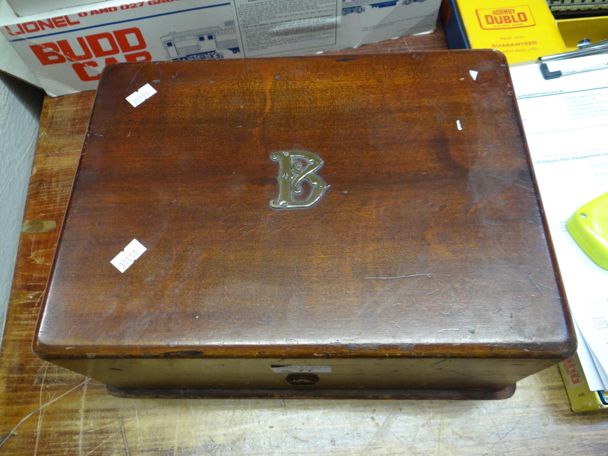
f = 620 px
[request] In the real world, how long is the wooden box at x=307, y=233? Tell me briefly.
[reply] 358 mm, roughly.
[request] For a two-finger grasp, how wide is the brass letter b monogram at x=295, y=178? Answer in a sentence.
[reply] I'd put it at 43 mm.
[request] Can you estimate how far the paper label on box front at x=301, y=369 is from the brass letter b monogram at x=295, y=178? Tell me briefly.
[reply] Approximately 144 mm.
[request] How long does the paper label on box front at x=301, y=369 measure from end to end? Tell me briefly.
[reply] Looks like 45 mm.
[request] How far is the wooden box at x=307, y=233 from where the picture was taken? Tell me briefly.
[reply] Roughly 455 mm from the viewpoint.
